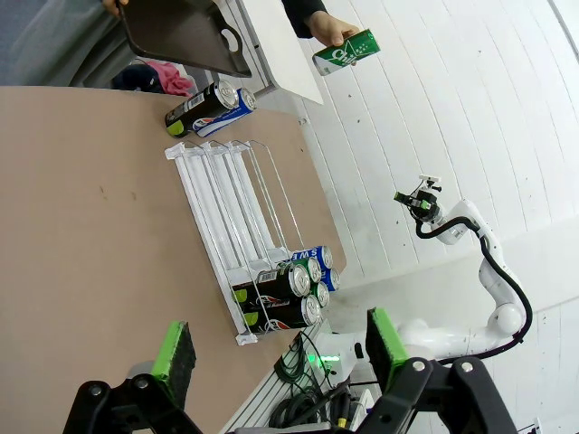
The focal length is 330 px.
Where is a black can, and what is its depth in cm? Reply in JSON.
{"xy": [288, 282], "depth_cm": 51.7}
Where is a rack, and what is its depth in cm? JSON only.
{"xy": [215, 175], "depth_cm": 64.1}
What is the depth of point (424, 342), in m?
0.897
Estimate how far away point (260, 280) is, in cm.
54.5
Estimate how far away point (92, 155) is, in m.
0.404
